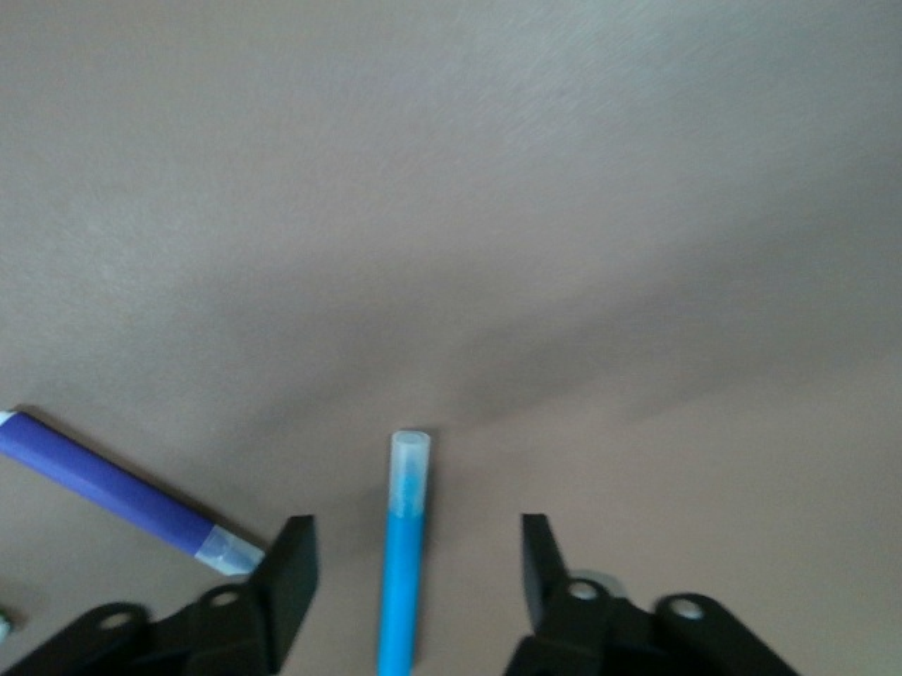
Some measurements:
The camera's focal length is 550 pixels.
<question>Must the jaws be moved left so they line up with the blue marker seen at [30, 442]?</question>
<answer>Yes</answer>
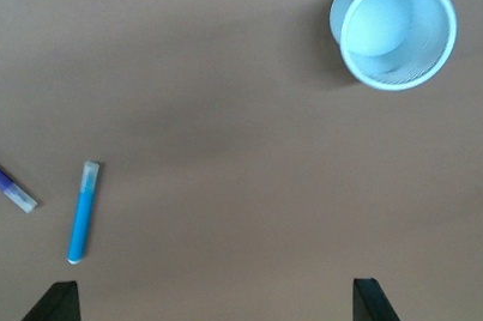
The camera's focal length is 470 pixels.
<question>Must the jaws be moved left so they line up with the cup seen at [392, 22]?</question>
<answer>No</answer>
